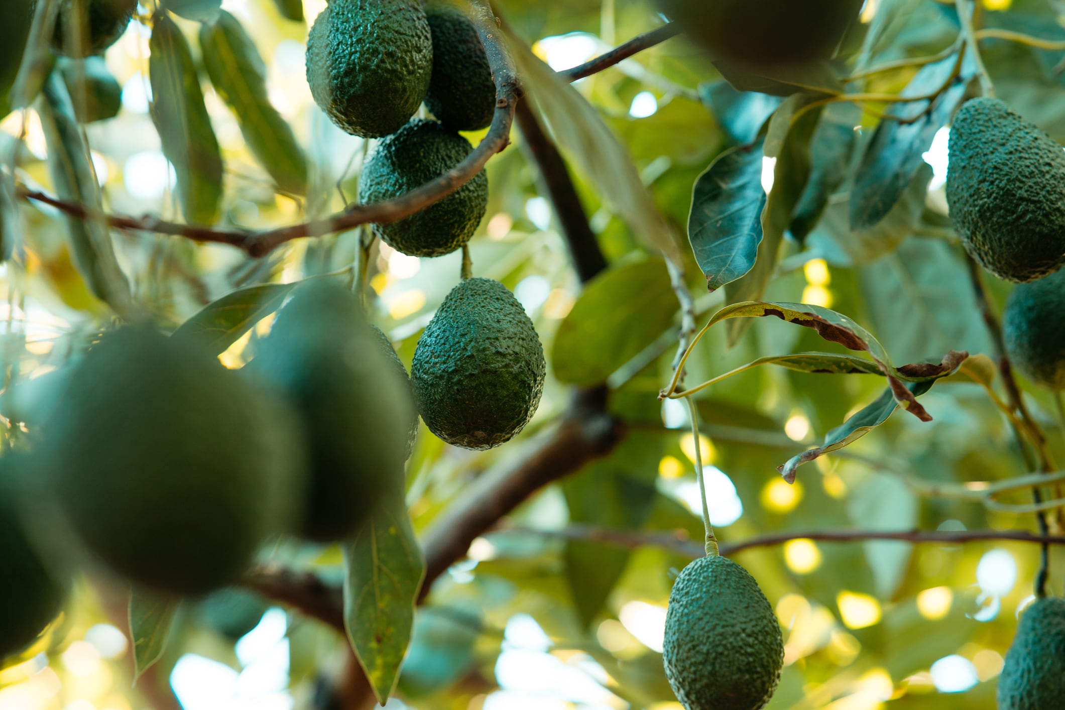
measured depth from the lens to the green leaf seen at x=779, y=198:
69.2 cm
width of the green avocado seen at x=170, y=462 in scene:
7.1 cm
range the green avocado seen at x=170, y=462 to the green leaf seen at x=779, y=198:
42.8 cm
